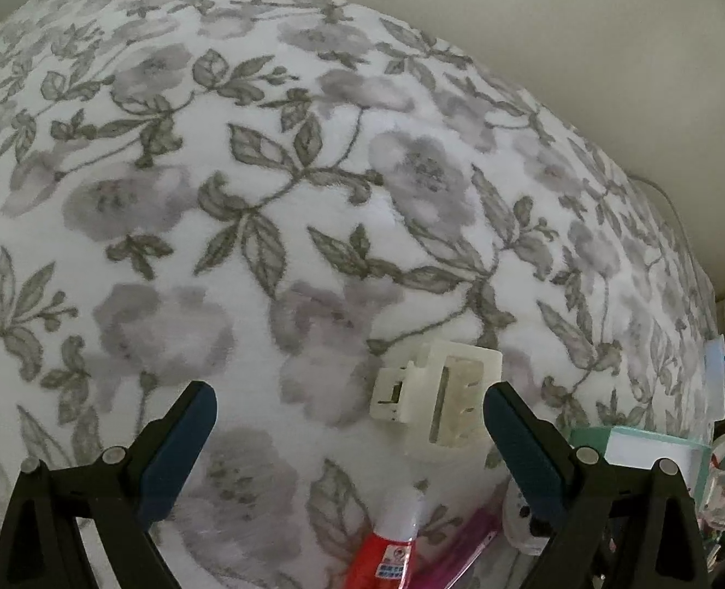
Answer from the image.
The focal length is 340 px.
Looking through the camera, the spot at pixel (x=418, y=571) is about 124 millimetres away.
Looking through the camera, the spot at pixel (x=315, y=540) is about 119 millimetres away.
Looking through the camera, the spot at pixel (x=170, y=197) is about 143 millimetres away.
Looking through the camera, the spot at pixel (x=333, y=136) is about 179 millimetres away.
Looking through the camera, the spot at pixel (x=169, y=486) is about 66 millimetres away.
